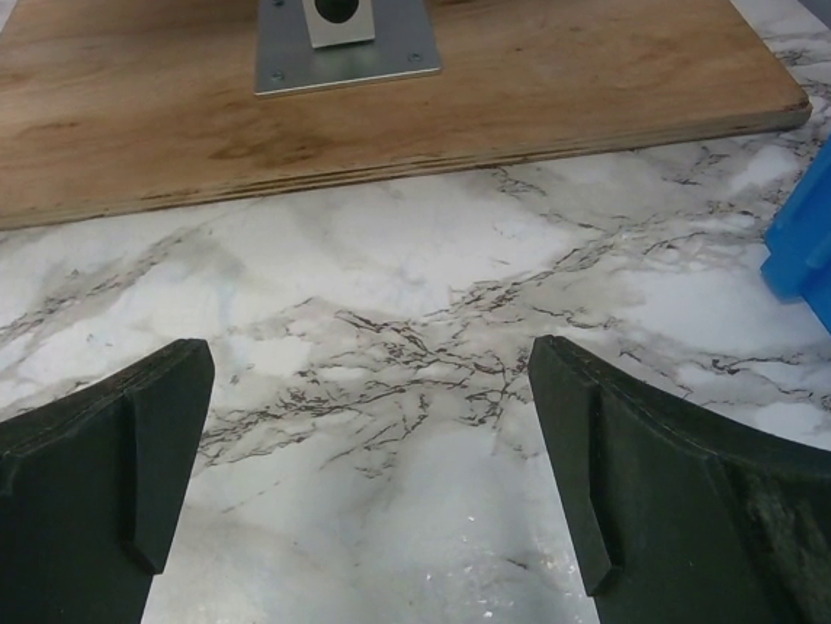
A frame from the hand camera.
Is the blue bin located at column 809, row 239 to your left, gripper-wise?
no

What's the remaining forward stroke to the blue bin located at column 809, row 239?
roughly 59 millimeters

